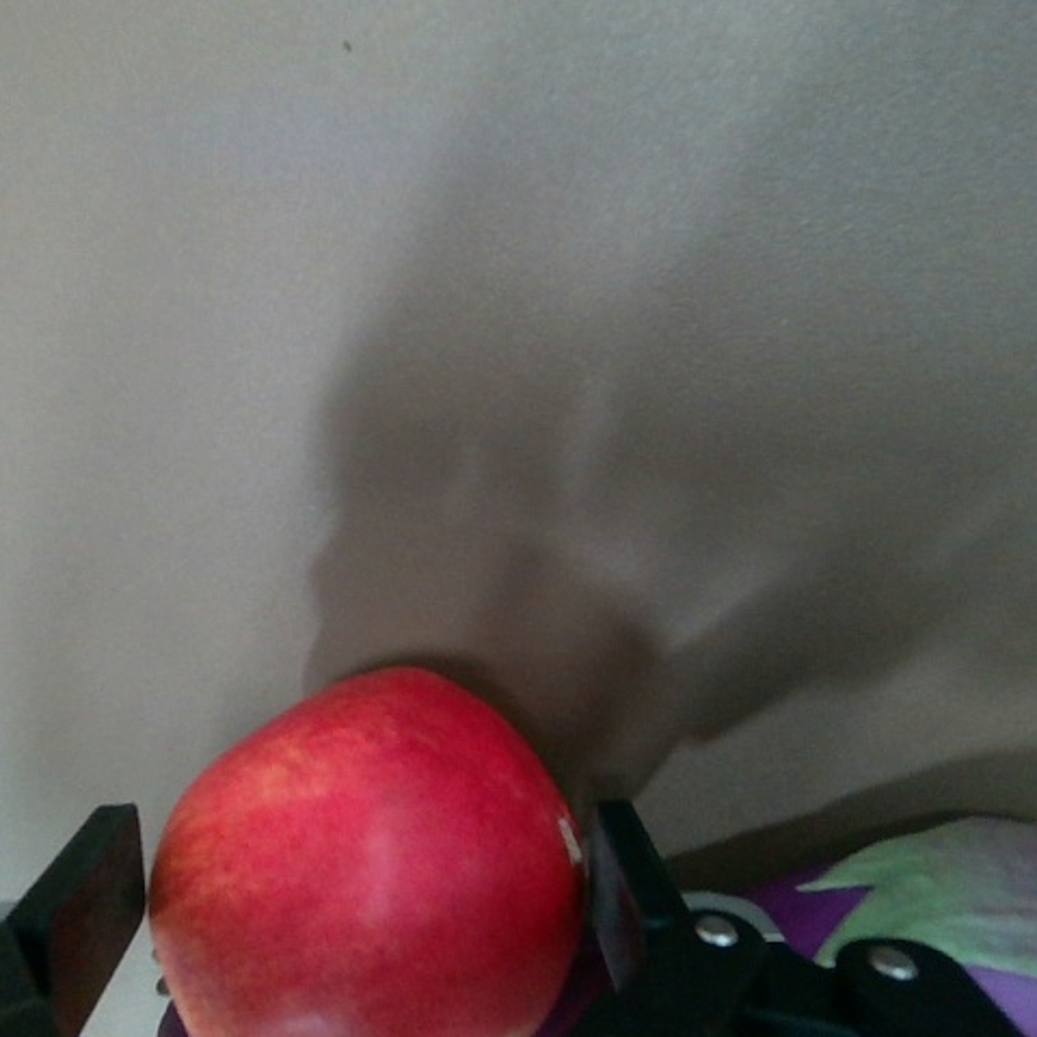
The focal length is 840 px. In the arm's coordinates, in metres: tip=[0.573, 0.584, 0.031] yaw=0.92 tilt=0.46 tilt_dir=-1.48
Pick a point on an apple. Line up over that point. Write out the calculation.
Apple: at (368, 863)
Spot straight below the gripper: (409, 750)
Error right in the image ≈ 0.013 m (measured in the arm's xy plane; from this camera angle, the point appears left of the landing spot)
Error up in the image ≈ 0.024 m (measured in the arm's xy plane; from this camera angle, the point appears below the landing spot)
Image right, in the arm's axes = (cos(yaw), sin(yaw)) = (cos(0.92), sin(0.92)) = (0.606, 0.796)
Image up, in the arm's axes = (-sin(yaw), cos(yaw)) = (-0.796, 0.606)
Move = error right × image right + error up × image up = 0.013 × (0.606, 0.796) + 0.024 × (-0.796, 0.606) = (-0.011, 0.025) m
Target = tip + move = (0.573, 0.584) + (-0.011, 0.025) = (0.562, 0.609) m
Distance to move = √((-0.011)² + 0.025²) = 0.027 m
Lined up already (within 0.02 m)? 0.027 ≥ 0.02, so no
